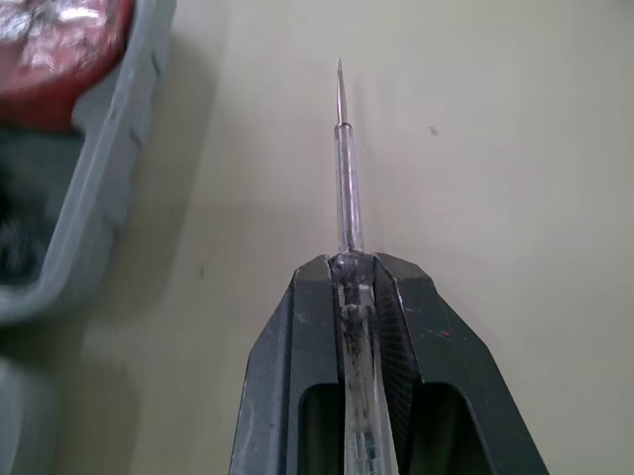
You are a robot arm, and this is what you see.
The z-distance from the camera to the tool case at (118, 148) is 101 mm.
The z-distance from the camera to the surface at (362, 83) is 124 mm.
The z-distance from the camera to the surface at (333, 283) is 83 mm.
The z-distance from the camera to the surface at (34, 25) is 102 mm.
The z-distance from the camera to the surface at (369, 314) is 97 mm.
